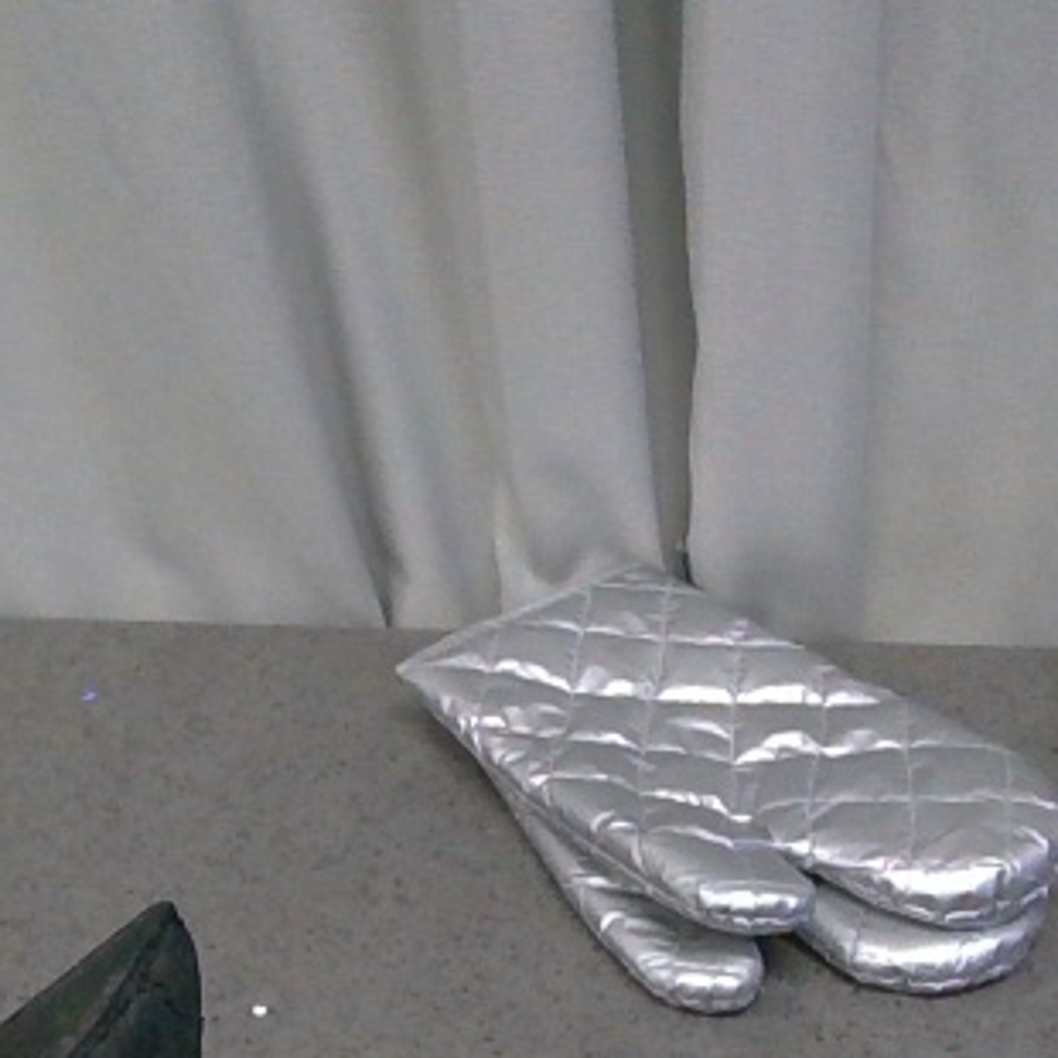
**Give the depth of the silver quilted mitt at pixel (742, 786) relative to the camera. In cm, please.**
About 54 centimeters from the camera.

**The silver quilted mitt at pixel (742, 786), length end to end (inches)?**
11 inches.

